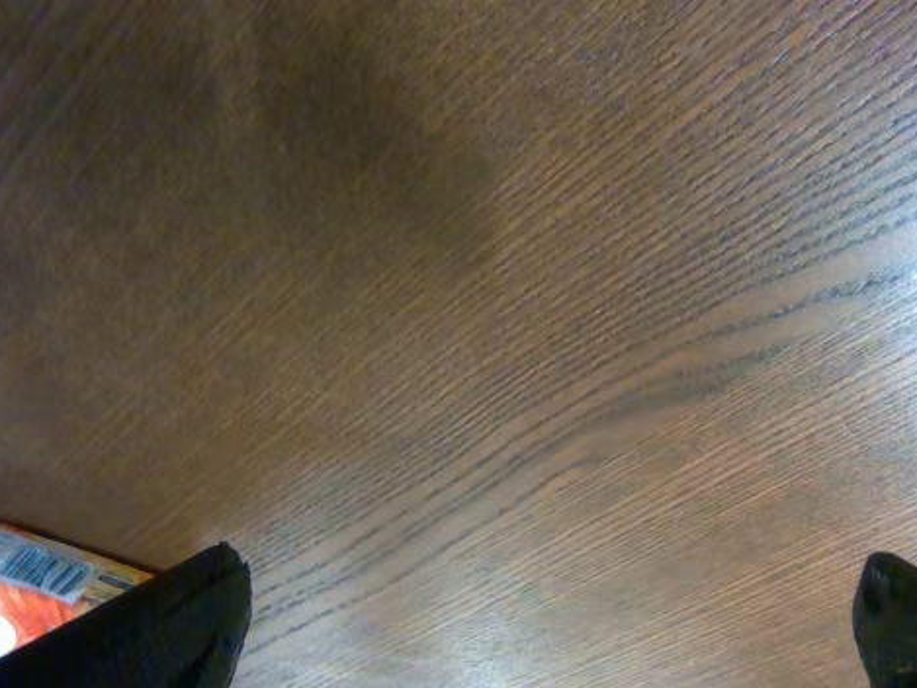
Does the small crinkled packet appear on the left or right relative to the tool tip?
Going by the photo, left.
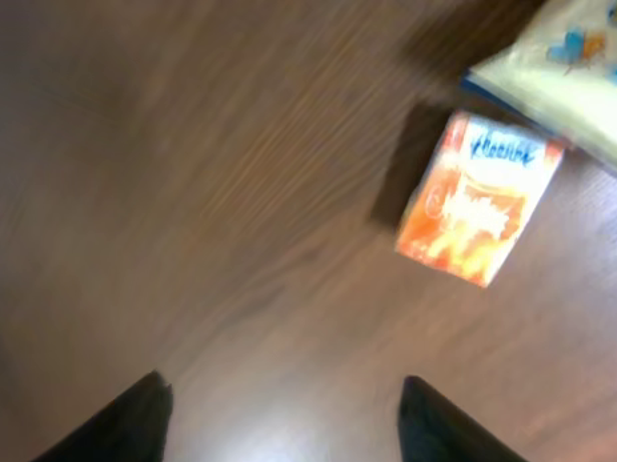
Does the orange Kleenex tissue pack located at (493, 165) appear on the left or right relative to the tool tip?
Going by the photo, right.
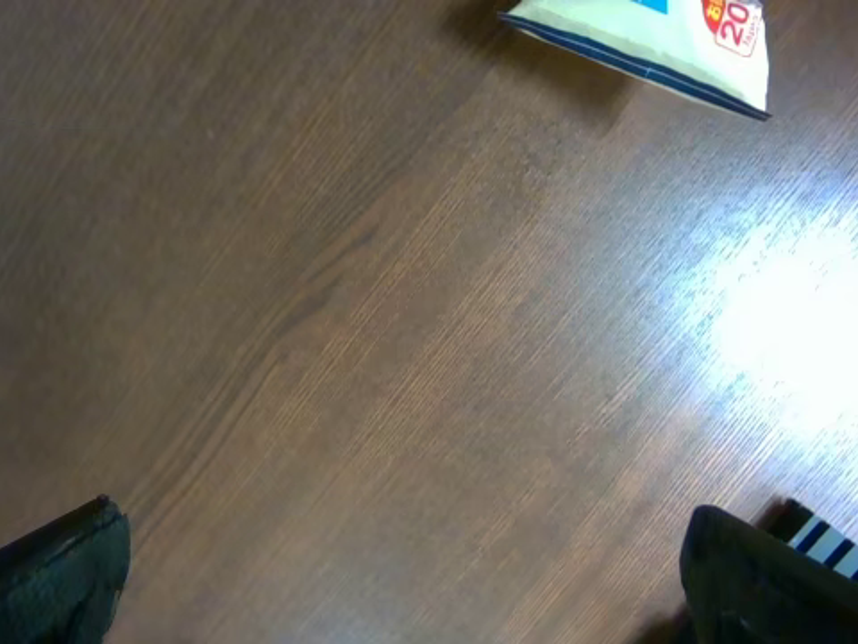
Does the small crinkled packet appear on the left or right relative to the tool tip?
Going by the photo, right.
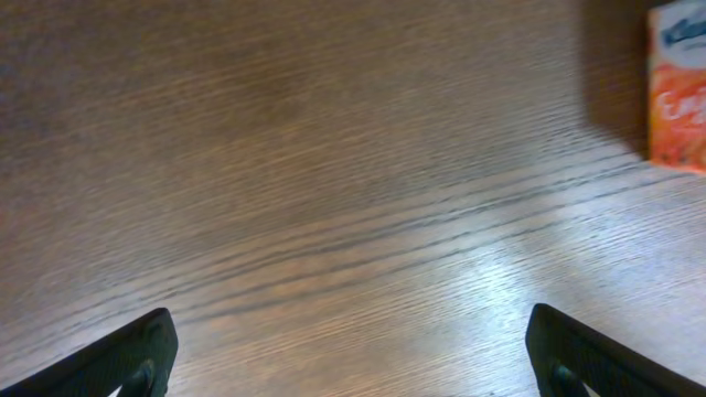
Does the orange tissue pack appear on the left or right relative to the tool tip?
Going by the photo, right.
